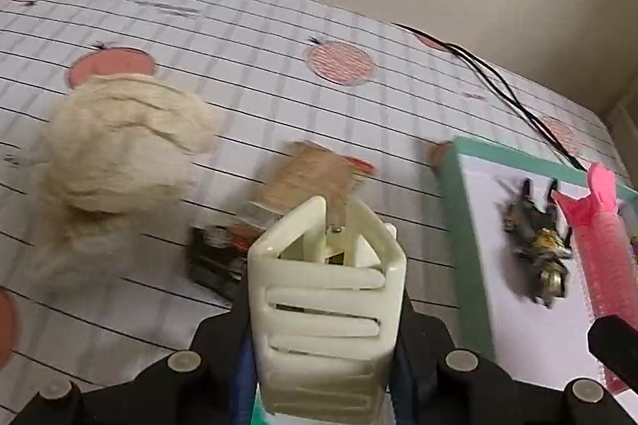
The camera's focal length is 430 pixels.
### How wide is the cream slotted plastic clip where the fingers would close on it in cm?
3.2 centimetres.

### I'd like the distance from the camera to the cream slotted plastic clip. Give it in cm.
8.4 centimetres.

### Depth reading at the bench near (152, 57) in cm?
31.4 centimetres.

